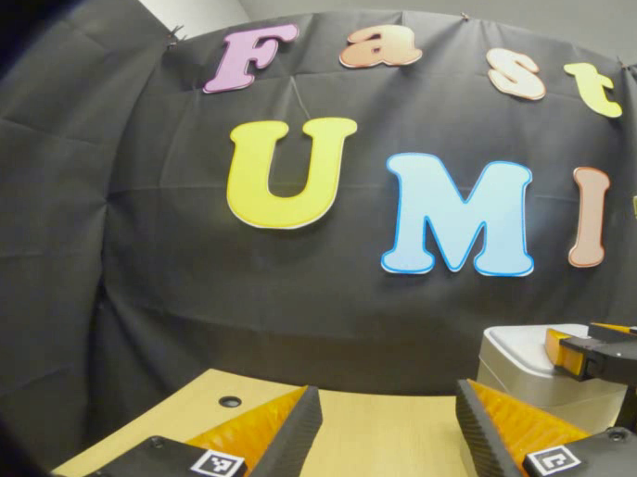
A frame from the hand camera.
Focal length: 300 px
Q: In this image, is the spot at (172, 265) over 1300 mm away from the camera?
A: no
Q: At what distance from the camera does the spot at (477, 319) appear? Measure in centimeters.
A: about 64 cm
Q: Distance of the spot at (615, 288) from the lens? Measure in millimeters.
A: about 539 mm
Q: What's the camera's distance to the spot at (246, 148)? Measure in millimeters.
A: about 781 mm
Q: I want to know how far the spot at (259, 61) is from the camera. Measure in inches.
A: about 33 in
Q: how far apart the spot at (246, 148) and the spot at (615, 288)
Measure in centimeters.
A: about 119 cm
